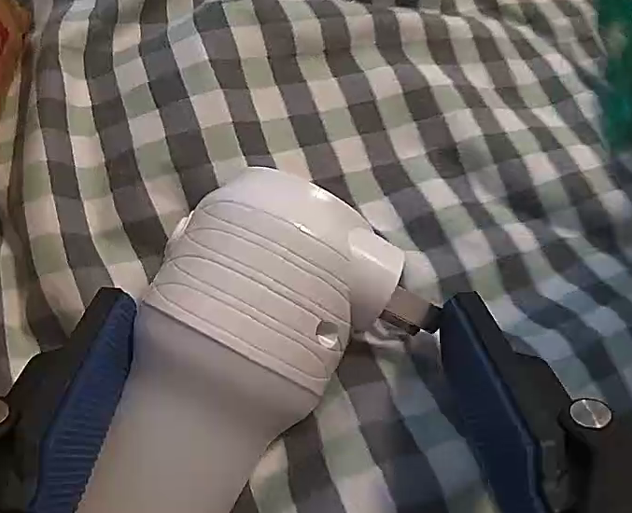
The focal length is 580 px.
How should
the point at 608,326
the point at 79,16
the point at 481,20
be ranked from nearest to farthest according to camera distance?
1. the point at 608,326
2. the point at 79,16
3. the point at 481,20

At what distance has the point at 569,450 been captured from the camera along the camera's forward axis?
7.4cm

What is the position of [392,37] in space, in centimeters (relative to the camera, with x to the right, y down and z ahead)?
(2.5, -7.0, 17.4)

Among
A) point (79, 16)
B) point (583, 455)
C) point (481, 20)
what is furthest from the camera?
point (481, 20)

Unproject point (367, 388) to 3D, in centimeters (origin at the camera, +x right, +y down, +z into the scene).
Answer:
(1.1, 2.9, 12.2)

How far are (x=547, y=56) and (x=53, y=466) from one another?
0.648 ft

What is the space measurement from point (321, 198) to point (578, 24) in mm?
160

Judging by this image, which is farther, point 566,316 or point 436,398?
point 566,316

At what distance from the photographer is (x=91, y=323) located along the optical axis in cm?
9.4

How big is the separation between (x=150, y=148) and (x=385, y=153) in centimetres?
6.7

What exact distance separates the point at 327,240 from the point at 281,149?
0.193ft

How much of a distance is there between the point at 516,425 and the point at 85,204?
11.5 centimetres

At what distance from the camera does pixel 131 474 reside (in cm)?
9.6

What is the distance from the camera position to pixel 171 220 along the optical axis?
0.462 feet

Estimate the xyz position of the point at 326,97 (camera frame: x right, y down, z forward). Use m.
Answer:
(0.003, -0.047, 0.165)

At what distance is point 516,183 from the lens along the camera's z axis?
167 mm

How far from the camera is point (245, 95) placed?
0.511 feet

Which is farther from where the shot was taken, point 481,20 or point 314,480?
point 481,20

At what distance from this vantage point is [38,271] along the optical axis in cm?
12.9

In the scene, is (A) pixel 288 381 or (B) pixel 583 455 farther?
(A) pixel 288 381

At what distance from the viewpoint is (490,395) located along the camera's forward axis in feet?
0.29

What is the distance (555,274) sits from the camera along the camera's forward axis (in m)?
0.16

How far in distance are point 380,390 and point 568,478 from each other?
0.184 ft
